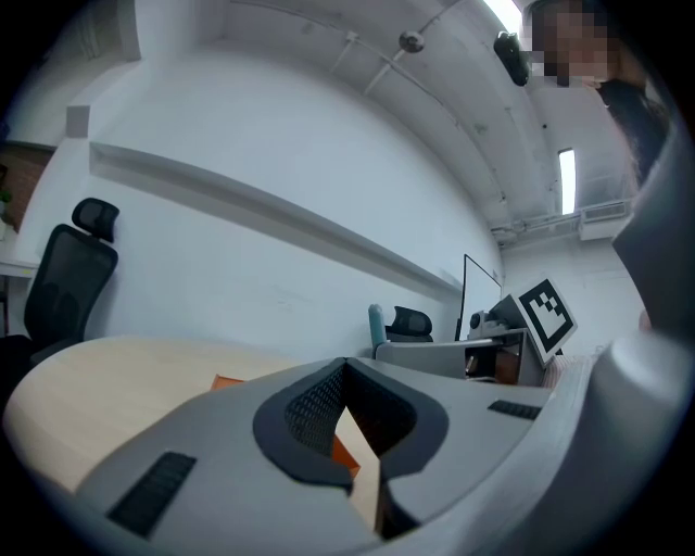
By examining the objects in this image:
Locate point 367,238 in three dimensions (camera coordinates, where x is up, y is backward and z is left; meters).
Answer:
(0.219, -0.939, -0.127)

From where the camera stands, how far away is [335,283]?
0.969 m

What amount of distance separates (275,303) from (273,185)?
1.925ft

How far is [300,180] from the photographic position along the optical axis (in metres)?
0.757

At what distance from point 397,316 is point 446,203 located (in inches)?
58.84

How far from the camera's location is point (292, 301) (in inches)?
33.12

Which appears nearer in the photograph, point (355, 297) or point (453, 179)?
point (355, 297)

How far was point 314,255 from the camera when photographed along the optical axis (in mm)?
919

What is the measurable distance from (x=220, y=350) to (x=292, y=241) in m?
0.637

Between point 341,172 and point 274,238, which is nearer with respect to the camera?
point 274,238

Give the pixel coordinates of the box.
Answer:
[342,452]

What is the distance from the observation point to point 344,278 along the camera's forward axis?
1004 millimetres

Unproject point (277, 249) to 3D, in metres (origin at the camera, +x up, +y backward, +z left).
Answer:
(0.139, -0.819, 0.360)

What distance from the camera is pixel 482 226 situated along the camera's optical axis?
2306mm

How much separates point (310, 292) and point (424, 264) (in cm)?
87.8

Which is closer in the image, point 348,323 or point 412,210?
point 348,323

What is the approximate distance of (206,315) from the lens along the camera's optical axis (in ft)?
2.053

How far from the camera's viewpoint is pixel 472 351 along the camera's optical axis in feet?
0.329
